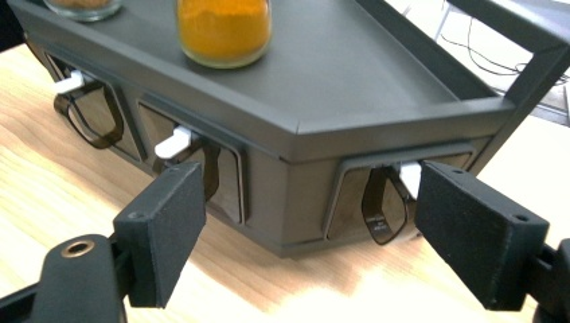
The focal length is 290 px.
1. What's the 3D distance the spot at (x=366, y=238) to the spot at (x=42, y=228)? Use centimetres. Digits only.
27.0
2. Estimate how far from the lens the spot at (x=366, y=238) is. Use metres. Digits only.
0.219
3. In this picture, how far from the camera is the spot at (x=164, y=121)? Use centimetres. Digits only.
17.7
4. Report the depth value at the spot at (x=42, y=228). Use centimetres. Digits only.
24.8
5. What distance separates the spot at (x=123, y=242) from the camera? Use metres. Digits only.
0.065
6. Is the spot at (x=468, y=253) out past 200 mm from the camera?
No.
